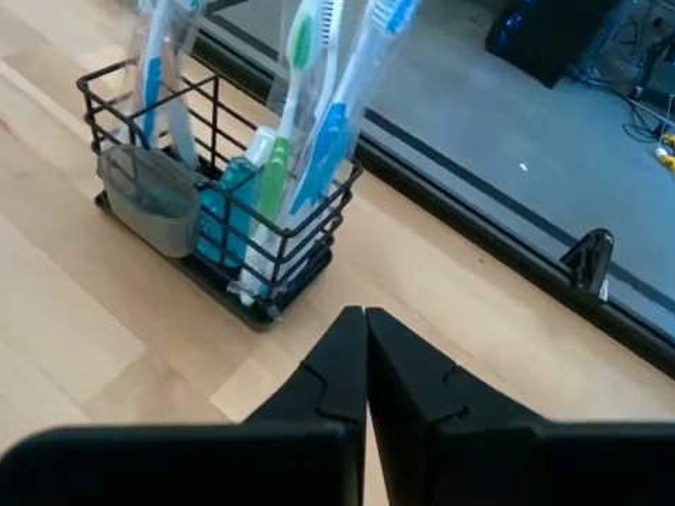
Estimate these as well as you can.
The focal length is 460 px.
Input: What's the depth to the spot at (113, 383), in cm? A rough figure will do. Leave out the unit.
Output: 25
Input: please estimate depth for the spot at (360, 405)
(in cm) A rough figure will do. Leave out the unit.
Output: 6
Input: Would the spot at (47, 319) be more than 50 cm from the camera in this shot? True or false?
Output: false
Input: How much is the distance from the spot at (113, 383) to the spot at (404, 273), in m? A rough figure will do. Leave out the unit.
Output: 0.21
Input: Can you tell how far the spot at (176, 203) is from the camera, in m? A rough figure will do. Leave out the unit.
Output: 0.24
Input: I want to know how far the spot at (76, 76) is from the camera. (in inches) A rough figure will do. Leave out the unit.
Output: 15
